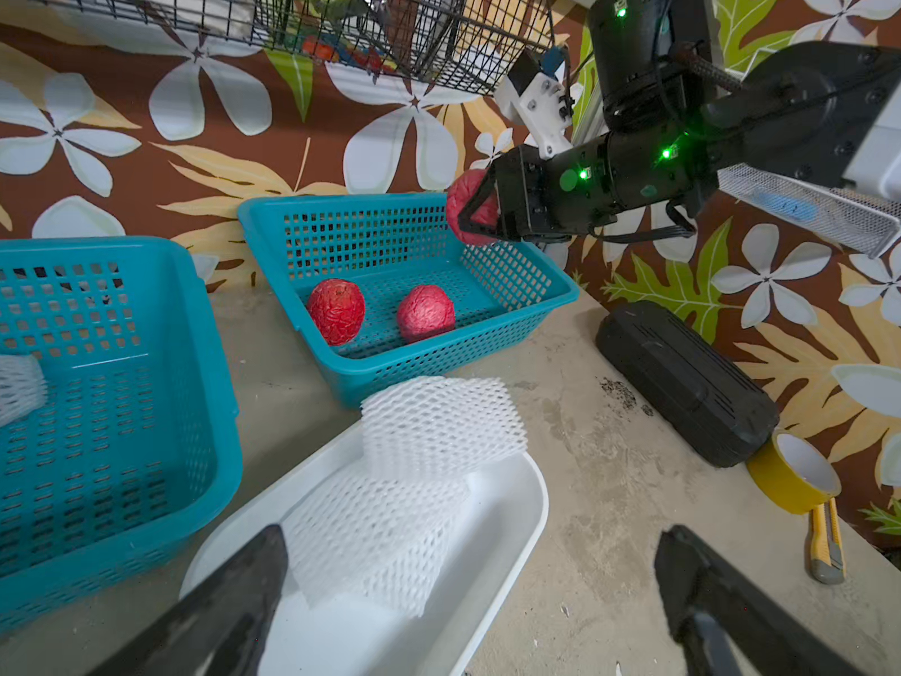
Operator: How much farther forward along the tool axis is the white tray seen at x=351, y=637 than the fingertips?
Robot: 0.086 m
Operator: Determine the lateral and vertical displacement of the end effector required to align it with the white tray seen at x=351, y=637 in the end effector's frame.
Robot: left by 0.087 m, down by 0.212 m
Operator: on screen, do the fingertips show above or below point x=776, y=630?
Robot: above
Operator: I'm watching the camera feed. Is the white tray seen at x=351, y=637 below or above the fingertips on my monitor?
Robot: below
